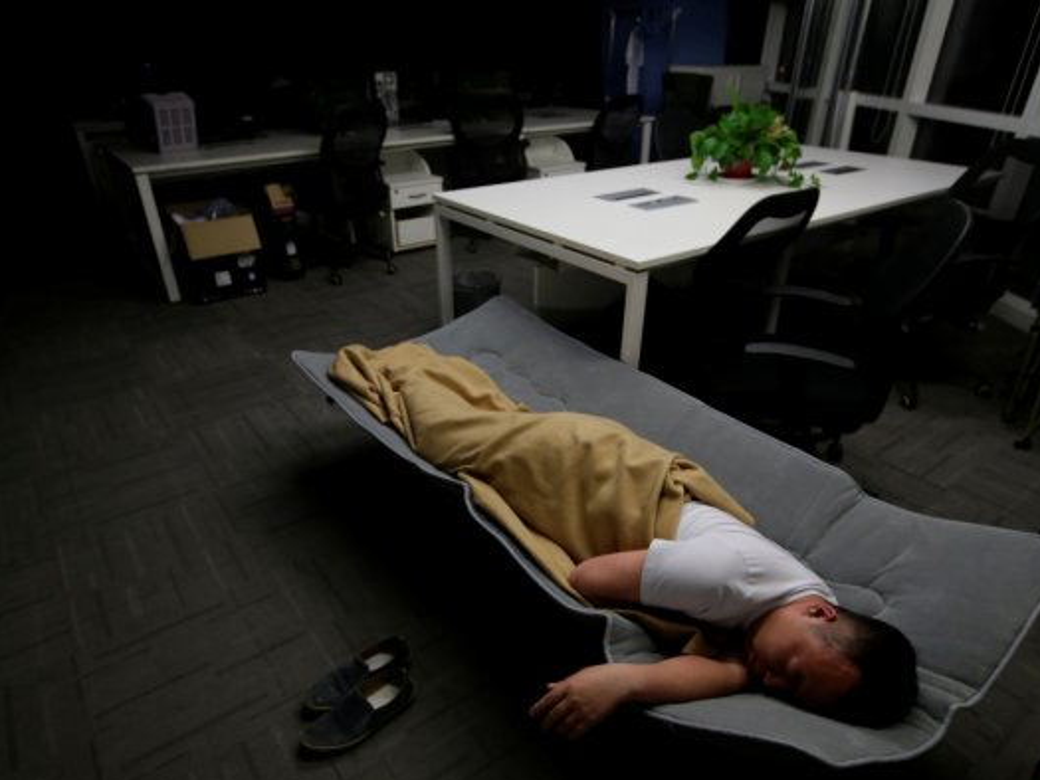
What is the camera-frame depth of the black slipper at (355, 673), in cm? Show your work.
Edges: (301, 705), (407, 646)
True size across the view ≈ 29.1 cm
Apparent size = √((407 - 301)² + (705 - 646)²) = 121 px
Focal length ≈ 640 px
Depth = focal length × true size / apparent size = 640 × 29.1 / 121 = 153.9 cm
